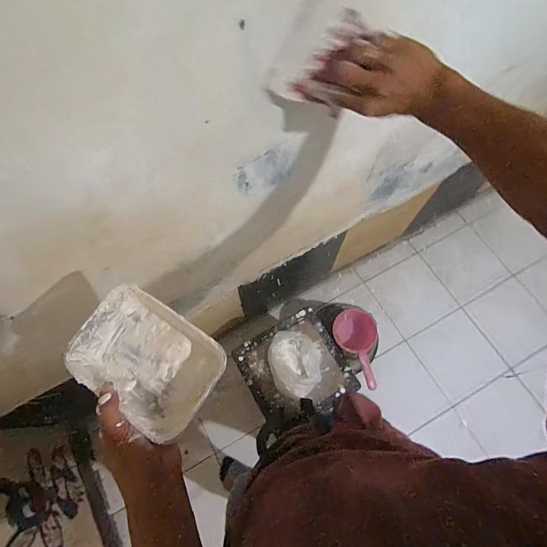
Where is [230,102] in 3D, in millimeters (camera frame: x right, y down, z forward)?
(-55, -216, 431)

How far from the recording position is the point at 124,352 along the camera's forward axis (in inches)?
16.41

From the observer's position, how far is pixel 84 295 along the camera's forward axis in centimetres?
59.7

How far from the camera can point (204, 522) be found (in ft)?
3.81

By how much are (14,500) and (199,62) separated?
1.10 m

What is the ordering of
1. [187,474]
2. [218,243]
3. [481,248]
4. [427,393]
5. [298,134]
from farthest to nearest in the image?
[481,248] → [427,393] → [187,474] → [218,243] → [298,134]

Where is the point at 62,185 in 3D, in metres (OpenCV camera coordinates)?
(-0.260, -0.108, 0.408)

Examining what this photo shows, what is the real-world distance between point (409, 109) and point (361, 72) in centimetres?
7.5

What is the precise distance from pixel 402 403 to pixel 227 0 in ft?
4.64

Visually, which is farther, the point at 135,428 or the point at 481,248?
the point at 481,248

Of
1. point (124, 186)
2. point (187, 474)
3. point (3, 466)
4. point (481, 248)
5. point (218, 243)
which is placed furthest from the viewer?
point (481, 248)

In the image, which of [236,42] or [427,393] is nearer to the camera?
[236,42]

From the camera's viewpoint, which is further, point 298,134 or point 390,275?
point 390,275

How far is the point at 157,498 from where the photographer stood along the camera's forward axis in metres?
0.34

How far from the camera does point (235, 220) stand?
26.32 inches

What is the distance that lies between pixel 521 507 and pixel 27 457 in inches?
44.24

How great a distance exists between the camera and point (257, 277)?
1.03 meters

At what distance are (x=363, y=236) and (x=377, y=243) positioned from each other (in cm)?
7.8

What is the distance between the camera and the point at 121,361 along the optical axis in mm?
412

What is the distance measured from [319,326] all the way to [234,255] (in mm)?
427

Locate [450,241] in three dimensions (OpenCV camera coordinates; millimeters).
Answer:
(778, -141, 1535)

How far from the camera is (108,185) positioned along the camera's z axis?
448mm

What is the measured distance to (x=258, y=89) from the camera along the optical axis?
0.43 m
